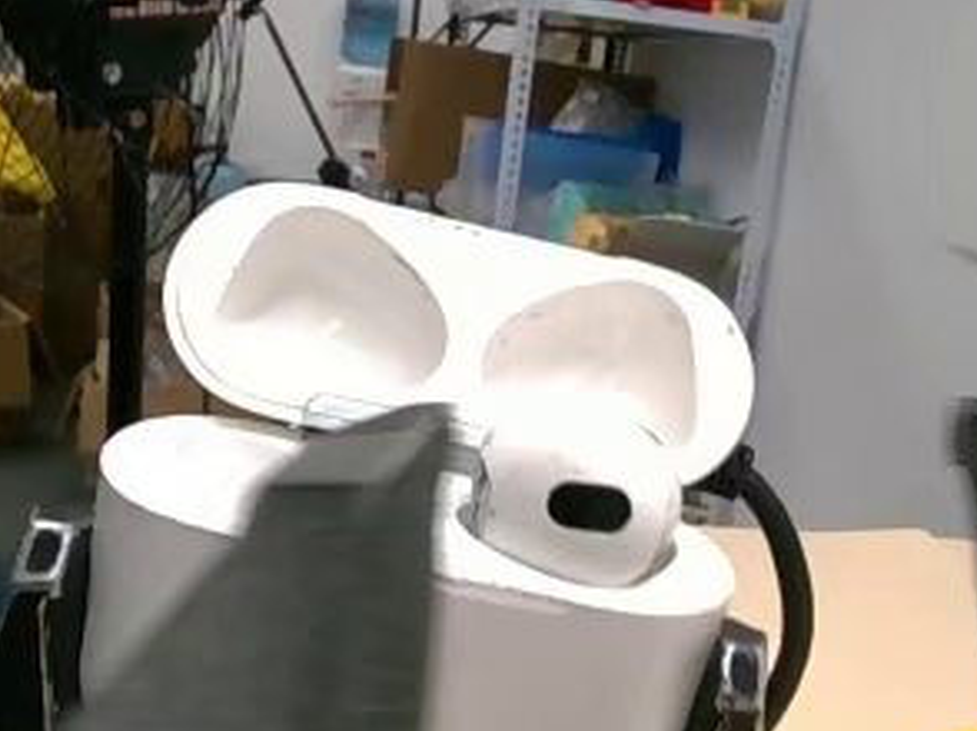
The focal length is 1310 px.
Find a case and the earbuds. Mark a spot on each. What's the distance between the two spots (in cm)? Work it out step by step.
Case: pixel (576, 709), depth ≈ 15.0 cm
Earbuds: pixel (573, 513), depth ≈ 14.9 cm
Offset in the image plane ≈ 2.3 cm
Depth offset = 15.0 - 14.9 = 0.1 cm
Straight-line distance = sqrt(offset in the image plane^2 + depth offset^2) = sqrt(2.3^2 + 0.1^2) = 2.3 cm
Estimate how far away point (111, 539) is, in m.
0.149
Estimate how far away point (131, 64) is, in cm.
100.4
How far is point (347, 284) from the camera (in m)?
0.160
